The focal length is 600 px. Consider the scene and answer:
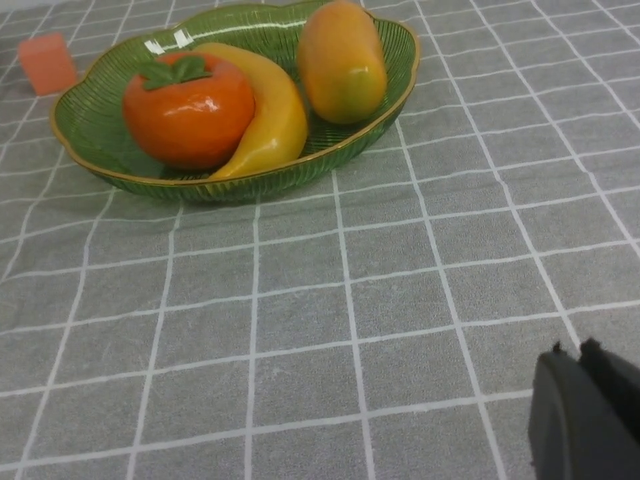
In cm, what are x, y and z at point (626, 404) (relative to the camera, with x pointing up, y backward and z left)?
(-2.5, -9.1, -4.7)

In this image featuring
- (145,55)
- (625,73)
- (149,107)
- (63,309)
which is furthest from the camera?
(145,55)

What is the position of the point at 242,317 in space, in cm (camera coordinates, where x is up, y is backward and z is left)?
(-3.8, -29.9, 3.8)

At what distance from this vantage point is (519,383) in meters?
0.247

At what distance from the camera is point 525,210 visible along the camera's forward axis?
0.325m

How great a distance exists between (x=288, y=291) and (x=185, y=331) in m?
0.054

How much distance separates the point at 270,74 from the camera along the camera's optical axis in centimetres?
39.6

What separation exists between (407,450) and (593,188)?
18.7cm

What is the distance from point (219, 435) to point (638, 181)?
25.5 centimetres

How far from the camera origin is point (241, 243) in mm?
341

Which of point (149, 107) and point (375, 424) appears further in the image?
point (149, 107)

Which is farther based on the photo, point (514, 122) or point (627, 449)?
point (514, 122)

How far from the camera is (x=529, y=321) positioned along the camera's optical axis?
0.887 feet

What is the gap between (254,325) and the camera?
29.4 cm

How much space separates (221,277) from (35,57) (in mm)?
307

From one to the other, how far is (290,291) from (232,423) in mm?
76

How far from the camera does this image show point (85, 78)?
446mm

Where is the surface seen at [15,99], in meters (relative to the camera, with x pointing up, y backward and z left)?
(0.119, -0.526, 0.258)

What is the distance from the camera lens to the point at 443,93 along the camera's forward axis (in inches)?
16.94

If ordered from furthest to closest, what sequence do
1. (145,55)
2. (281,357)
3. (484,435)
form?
(145,55) > (281,357) > (484,435)

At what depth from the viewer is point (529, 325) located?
0.880ft

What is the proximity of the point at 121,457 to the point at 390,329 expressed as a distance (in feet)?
0.417

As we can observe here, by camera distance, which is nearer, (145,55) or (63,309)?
(63,309)
